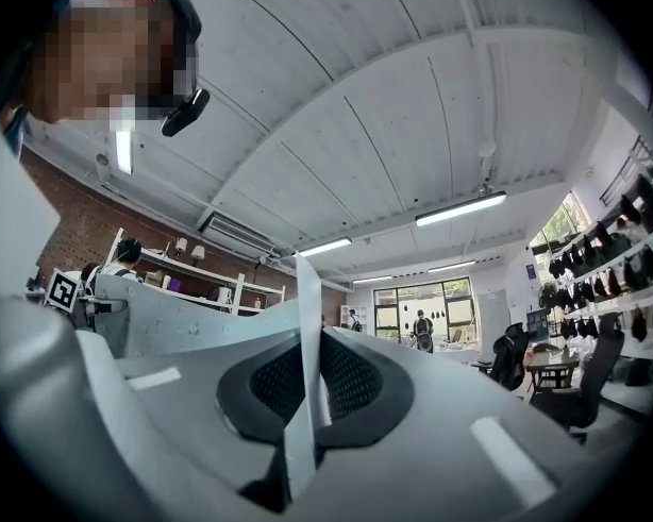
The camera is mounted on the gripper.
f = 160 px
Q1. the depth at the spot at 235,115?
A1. 1.04 m

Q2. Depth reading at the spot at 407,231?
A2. 2.88 m

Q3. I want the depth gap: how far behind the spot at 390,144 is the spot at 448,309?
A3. 3.52 m

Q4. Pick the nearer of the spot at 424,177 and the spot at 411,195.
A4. the spot at 424,177

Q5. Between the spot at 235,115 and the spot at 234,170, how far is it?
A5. 0.66 m

